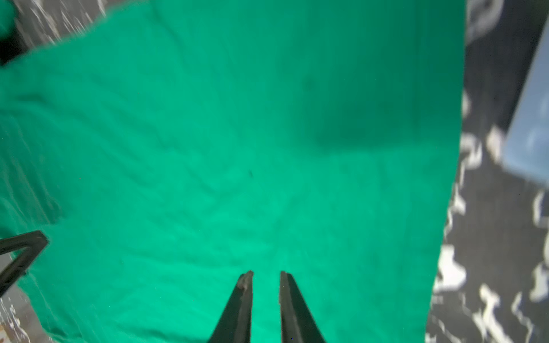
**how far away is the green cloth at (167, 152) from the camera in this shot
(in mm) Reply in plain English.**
Its depth is about 179 mm.

